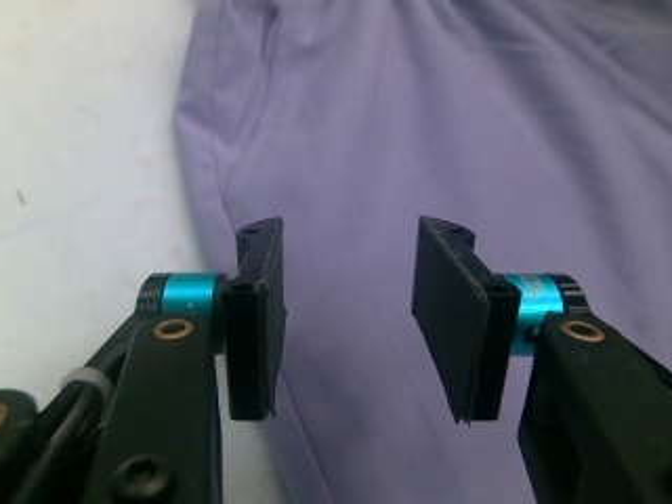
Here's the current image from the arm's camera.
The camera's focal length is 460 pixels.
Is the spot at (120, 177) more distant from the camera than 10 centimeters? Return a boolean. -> True
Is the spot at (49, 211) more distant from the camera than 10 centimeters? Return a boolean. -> True
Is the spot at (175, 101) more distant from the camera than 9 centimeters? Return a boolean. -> True
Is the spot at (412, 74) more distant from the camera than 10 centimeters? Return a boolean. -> True
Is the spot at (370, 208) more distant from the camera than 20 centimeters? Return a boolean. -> False
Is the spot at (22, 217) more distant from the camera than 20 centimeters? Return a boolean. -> False
